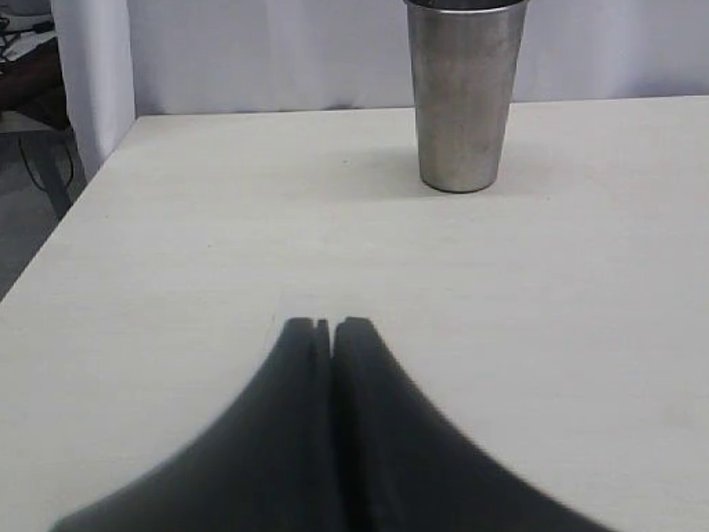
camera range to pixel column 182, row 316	416 millimetres
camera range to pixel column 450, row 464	73 millimetres
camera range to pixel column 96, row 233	500 millimetres
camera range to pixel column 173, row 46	636 millimetres
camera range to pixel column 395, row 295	421 millimetres
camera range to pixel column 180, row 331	406 millimetres
